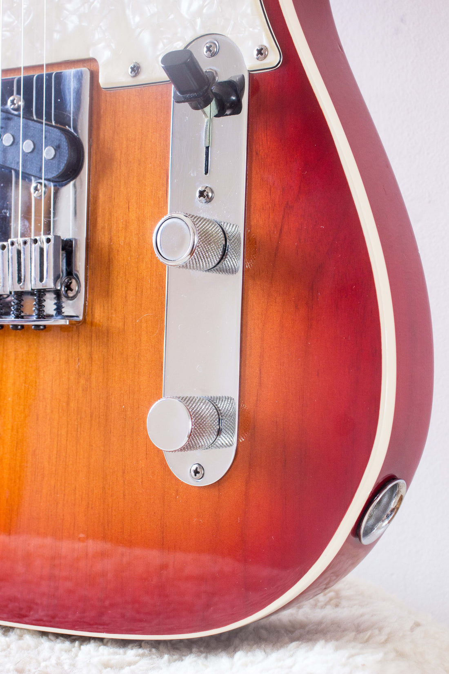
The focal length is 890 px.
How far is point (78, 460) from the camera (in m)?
0.347
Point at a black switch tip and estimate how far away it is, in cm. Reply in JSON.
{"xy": [187, 78], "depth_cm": 30.3}
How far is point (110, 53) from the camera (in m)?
0.349
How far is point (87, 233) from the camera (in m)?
0.352
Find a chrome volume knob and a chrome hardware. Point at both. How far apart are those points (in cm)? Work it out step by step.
Chrome volume knob: pixel (184, 423), depth ≈ 30.2 cm
Chrome hardware: pixel (219, 284), depth ≈ 32.2 cm
Offset in the image plane ≈ 5.0 cm
Depth offset = 32.2 - 30.2 = 2.0 cm
Straight-line distance = sqrt(offset in the image plane^2 + depth offset^2) = sqrt(5.0^2 + 2.0^2) = 5.4 cm
